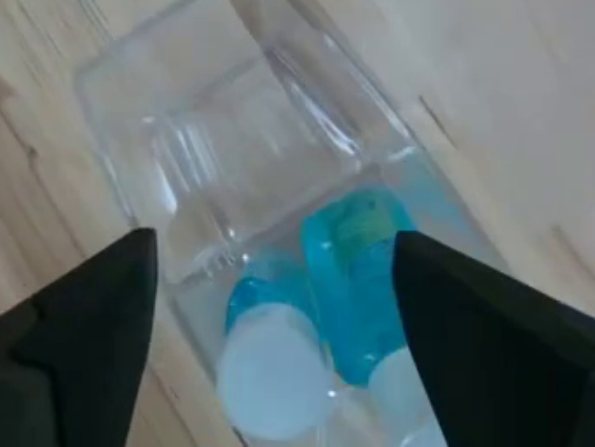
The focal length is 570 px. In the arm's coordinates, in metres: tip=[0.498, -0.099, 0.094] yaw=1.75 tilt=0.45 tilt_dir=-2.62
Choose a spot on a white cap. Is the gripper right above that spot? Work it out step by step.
White cap: pixel (274, 372)
Going straight down, the gripper lands at: (293, 224)
Error right in the image: about -0.001 m
Error up in the image: about -0.027 m
Image right, in the arm's axes = (cos(yaw), sin(yaw)) = (cos(1.75), sin(1.75)) = (-0.178, 0.984)
Image up, in the arm's axes = (-sin(yaw), cos(yaw)) = (-0.984, -0.178)
Move = error right * image right + error up * image up = -0.001 * (-0.178, 0.984) + (-0.027) * (-0.984, -0.178) = (0.027, 0.004) m
New position = tip + move = (0.498, -0.099) + (0.027, 0.004) = (0.525, -0.095) m
Length of the move = sqrt(0.027^2 + 0.004^2) = 0.027 m
Lined up (within 0.02 m)? 0.027 >= 0.02, so no
